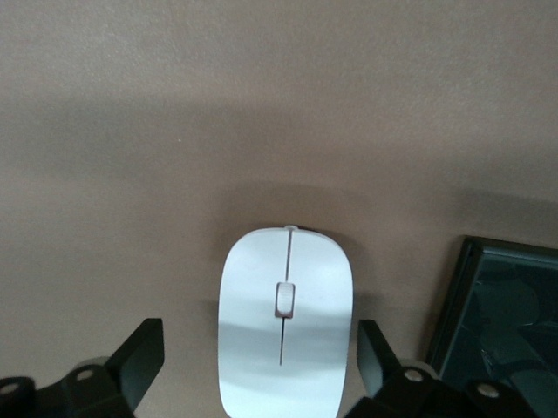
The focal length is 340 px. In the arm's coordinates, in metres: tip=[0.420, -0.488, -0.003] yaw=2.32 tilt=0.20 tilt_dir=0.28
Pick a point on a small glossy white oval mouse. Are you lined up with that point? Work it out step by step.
Small glossy white oval mouse: at (285, 296)
Where the gripper would land: (260, 340)
Gap right in the image ≈ 0.015 m
Gap up in the image ≈ 0.035 m
Image right, in the arm's axes = (cos(yaw), sin(yaw)) = (cos(2.32), sin(2.32)) = (-0.681, 0.732)
Image up, in the arm's axes = (-sin(yaw), cos(yaw)) = (-0.732, -0.681)
Move = gap right × image right + gap up × image up = 0.015 × (-0.681, 0.732) + 0.035 × (-0.732, -0.681) = (-0.036, -0.013) m
New position = tip + move = (0.420, -0.488) + (-0.036, -0.013) = (0.384, -0.501) m
Distance to move = √((-0.036)² + (-0.013)²) = 0.038 m
Lined up (within 0.02 m)? 0.038 ≥ 0.02, so no
